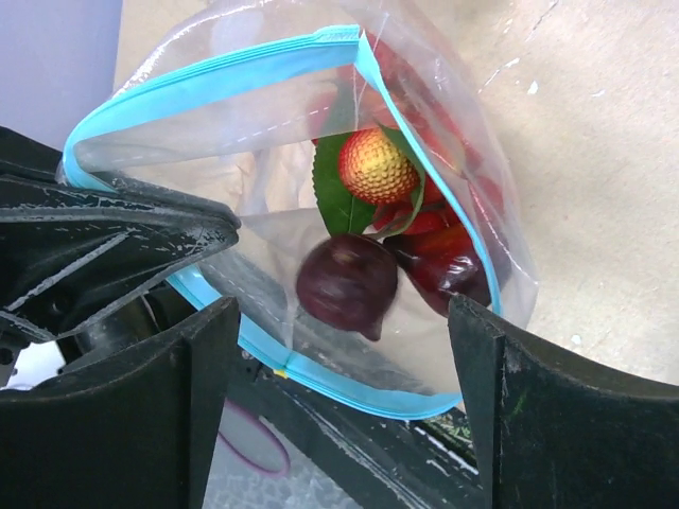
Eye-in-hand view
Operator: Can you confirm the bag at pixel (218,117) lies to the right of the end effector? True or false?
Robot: False.
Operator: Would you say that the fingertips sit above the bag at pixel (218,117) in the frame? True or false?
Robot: False.
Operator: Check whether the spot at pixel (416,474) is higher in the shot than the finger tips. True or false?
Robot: False.
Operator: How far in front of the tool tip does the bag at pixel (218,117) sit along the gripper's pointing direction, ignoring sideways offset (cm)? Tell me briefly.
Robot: Something like 4.1 cm.
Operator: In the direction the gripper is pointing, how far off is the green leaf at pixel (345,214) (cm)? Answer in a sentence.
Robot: It's 5.9 cm.
